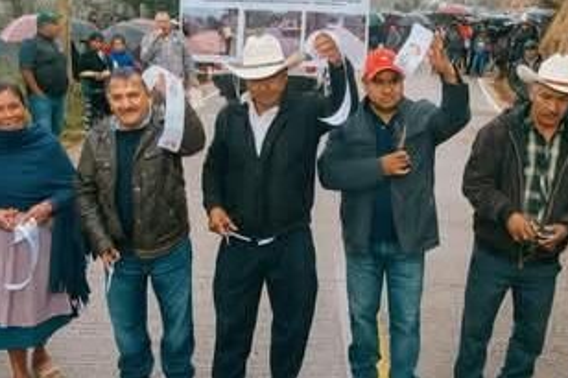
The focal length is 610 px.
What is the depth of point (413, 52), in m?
2.85
